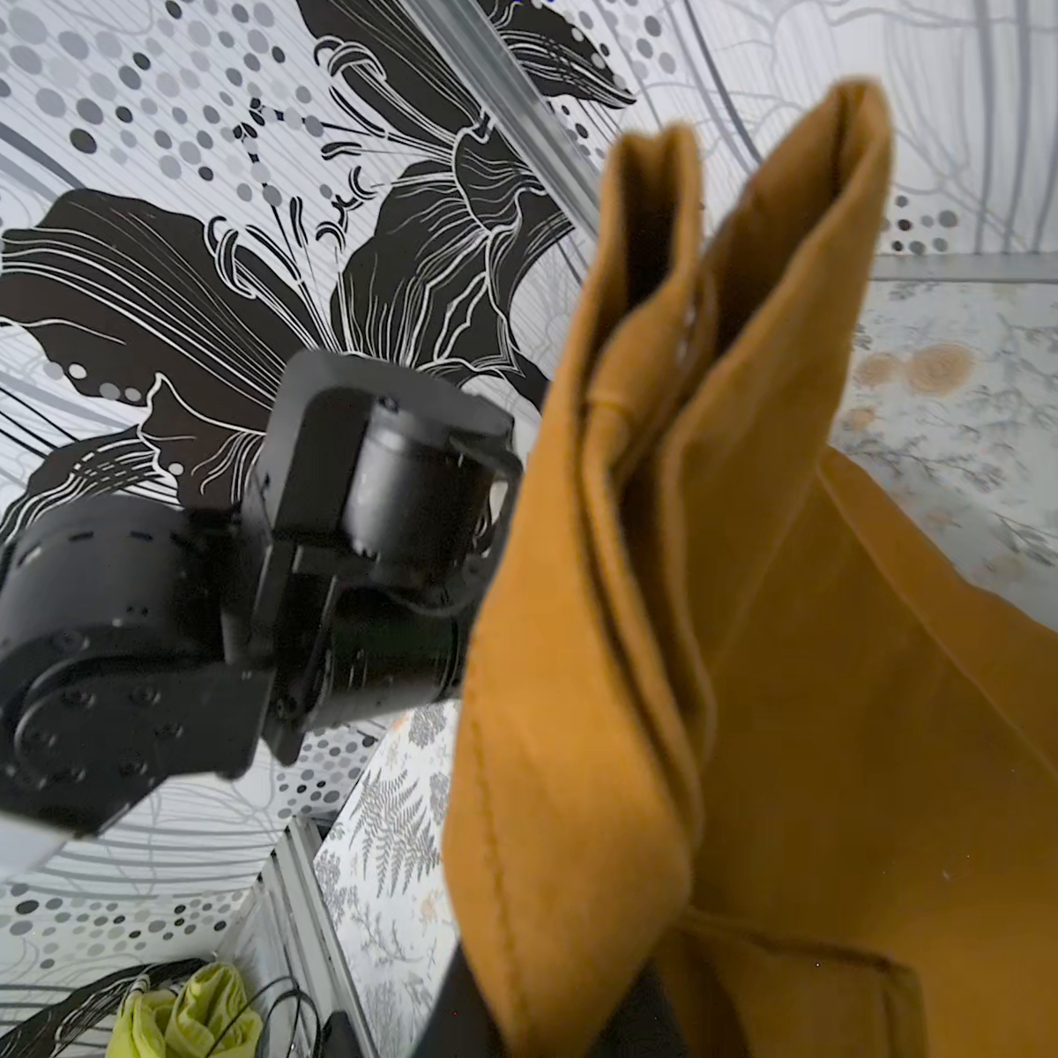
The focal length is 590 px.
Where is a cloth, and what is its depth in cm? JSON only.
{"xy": [182, 1023], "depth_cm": 58.1}
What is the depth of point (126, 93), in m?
0.437
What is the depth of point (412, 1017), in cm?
48.6
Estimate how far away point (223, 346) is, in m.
0.524
